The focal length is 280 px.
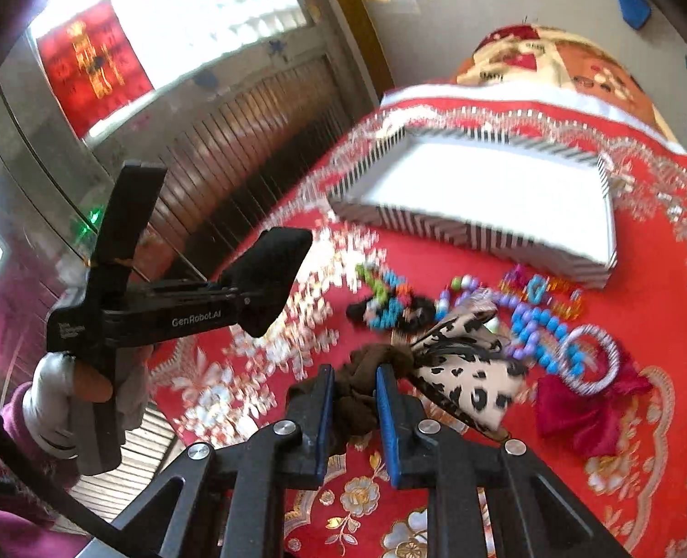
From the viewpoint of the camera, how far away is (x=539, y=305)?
19.6cm

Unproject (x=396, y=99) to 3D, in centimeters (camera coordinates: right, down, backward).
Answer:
(11.4, -40.0, -52.7)

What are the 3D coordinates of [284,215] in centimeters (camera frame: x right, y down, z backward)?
(-9.2, -10.1, -43.0)

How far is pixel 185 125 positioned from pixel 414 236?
43.4 cm

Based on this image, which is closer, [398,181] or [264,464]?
[264,464]

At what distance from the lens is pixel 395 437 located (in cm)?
7.2

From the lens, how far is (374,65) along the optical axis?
70.5 centimetres

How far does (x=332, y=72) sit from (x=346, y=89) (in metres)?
0.077

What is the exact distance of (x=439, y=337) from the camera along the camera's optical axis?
5.71 inches

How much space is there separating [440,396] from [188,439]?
0.860ft

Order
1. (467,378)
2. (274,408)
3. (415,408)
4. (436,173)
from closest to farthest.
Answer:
(415,408) < (467,378) < (274,408) < (436,173)

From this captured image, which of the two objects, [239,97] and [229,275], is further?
[239,97]

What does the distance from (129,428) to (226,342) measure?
171mm

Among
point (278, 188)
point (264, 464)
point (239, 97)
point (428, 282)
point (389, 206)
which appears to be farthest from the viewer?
point (278, 188)

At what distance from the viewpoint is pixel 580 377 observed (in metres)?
0.147

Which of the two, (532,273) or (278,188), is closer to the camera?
(532,273)

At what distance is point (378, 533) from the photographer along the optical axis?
133 mm

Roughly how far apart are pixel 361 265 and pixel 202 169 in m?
0.375

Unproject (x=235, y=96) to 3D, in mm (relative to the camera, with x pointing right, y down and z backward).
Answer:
(-215, -368, -448)

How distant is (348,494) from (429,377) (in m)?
0.116

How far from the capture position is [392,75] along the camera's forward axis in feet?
2.513

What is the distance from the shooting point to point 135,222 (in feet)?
0.375

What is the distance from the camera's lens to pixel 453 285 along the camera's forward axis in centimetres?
23.5
